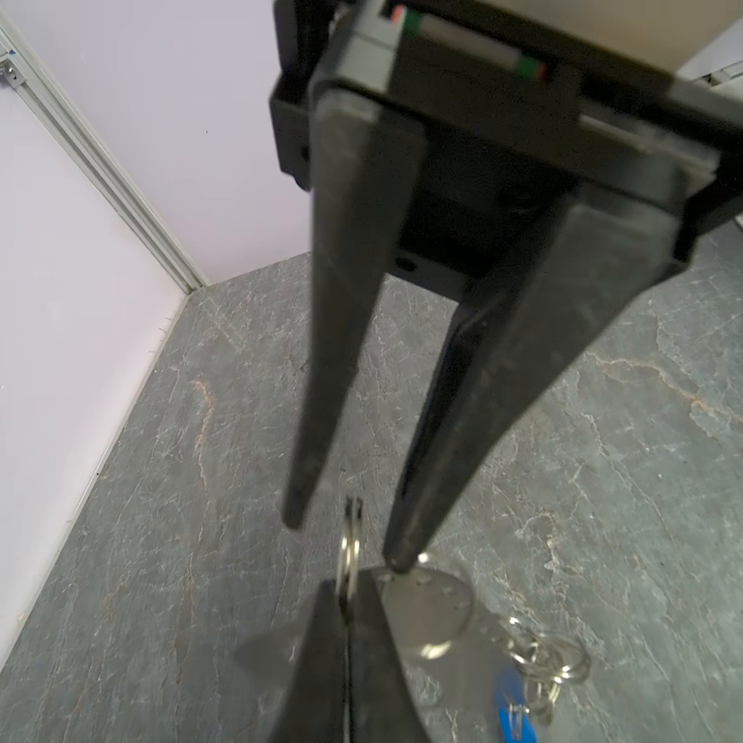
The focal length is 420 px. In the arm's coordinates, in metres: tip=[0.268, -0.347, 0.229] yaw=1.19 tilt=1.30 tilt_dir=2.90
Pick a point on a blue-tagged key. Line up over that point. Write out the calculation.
Blue-tagged key: at (511, 701)
Going straight down, the gripper lands at: (511, 737)
Gap right in the image ~ 0.005 m
Gap up in the image ~ 0.014 m
Image right, in the arm's axes = (cos(yaw), sin(yaw)) = (cos(1.19), sin(1.19)) = (0.372, 0.928)
Image up, in the arm's axes = (-sin(yaw), cos(yaw)) = (-0.928, 0.372)
Move = gap right * image right + gap up * image up = 0.005 * (0.372, 0.928) + 0.014 * (-0.928, 0.372) = (-0.011, 0.010) m
Target = tip + move = (0.268, -0.347) + (-0.011, 0.010) = (0.257, -0.337) m
Distance to move = sqrt((-0.011)**2 + 0.010**2) = 0.015 m
Already lined up (within 0.02 m)? 0.015 < 0.02, so yes
